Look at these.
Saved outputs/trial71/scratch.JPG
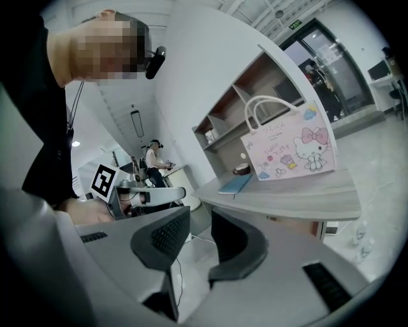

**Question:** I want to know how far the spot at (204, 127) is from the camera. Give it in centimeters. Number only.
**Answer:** 97.1

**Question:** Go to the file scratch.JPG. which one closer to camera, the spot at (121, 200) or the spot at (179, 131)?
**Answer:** spot at (121, 200)

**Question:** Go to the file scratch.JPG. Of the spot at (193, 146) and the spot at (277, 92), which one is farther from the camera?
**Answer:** spot at (193, 146)

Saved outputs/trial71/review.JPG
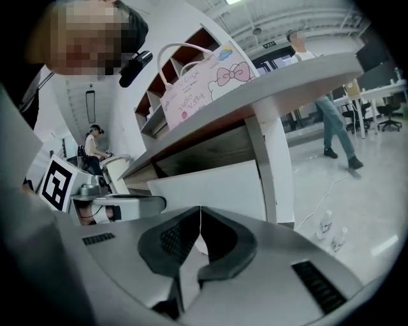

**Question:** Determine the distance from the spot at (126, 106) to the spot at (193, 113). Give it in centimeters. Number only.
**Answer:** 162.9

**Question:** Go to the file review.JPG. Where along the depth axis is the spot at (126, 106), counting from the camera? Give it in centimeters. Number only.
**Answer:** 115.4

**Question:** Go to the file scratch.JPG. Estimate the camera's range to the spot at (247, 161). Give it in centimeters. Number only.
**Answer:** 76.4

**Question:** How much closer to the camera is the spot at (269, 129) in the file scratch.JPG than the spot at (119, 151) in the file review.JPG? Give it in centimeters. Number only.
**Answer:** 158.0

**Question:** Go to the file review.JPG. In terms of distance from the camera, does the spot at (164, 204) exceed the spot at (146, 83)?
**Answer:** No

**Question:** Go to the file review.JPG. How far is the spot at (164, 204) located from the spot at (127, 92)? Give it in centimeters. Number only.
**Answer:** 183.5

